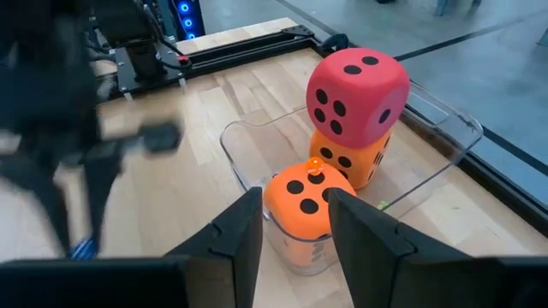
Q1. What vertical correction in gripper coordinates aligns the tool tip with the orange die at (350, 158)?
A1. Down: 6.2 cm.

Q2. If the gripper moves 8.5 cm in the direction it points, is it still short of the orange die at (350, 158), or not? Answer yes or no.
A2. Yes.

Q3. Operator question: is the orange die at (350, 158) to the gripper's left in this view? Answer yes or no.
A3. No.

